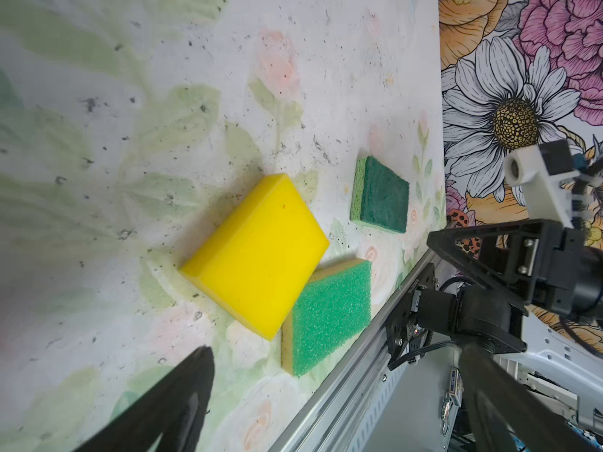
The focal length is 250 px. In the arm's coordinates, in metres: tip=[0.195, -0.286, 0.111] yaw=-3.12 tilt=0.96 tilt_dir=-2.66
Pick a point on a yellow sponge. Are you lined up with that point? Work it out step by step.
Yellow sponge: at (253, 266)
Spot straight below the gripper: (227, 303)
Offset right in the picture ≈ 0.017 m
Offset up in the picture ≈ 0.017 m
Picture right, in the arm's axes = (cos(yaw), sin(yaw)) = (cos(-3.12), sin(-3.12)) = (-1.000, -0.022)
Picture up, in the arm's axes = (-sin(yaw), cos(yaw)) = (0.022, -1.000)
Move = offset right × picture right + offset up × picture up = 0.017 × (-1.000, -0.022) + 0.017 × (0.022, -1.000) = (-0.017, -0.017) m
Goal = tip + move = (0.195, -0.286) + (-0.017, -0.017) = (0.178, -0.303) m
Length of the move = √((-0.017)² + (-0.017)²) = 0.024 m
Lined up (within 0.02 m)? 0.024 ≥ 0.02, so no
